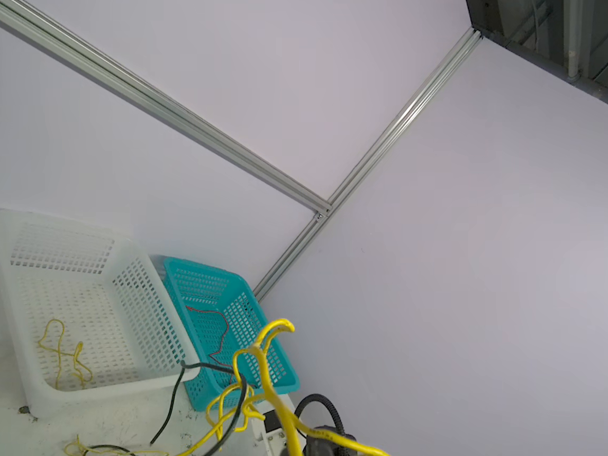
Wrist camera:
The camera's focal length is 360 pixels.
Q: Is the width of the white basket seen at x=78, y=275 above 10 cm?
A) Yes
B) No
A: A
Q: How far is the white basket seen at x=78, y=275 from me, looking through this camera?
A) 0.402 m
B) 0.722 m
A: B
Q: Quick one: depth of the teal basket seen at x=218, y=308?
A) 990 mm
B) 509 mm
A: A
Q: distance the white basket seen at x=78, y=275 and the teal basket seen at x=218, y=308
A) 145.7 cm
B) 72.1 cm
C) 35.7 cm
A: C
